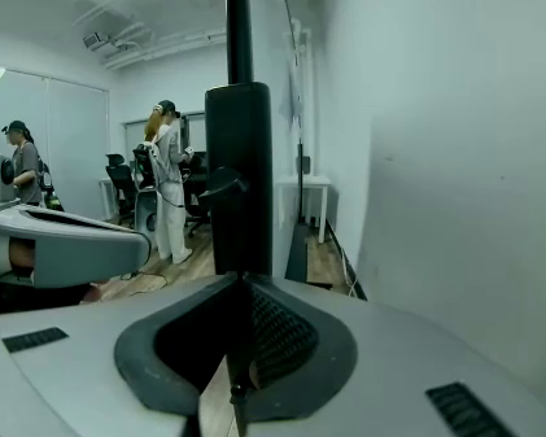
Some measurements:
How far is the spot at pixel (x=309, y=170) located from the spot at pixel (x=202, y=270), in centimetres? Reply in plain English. Straight-line distance, the spot at pixel (x=309, y=170) to the spot at pixel (x=202, y=270): 188.8 cm.
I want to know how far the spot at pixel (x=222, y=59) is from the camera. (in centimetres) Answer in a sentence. The spot at pixel (x=222, y=59) lies at roughly 231.5 cm from the camera.
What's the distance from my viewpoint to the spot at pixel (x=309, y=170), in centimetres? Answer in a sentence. The spot at pixel (x=309, y=170) has a depth from the camera of 271.8 cm.
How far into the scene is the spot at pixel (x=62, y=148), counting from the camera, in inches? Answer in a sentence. In this image, the depth of the spot at pixel (x=62, y=148) is roughly 69.4 in.
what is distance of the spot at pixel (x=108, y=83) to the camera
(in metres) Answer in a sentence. The depth of the spot at pixel (x=108, y=83) is 2.226 m.
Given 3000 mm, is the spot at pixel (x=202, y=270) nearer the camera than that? yes
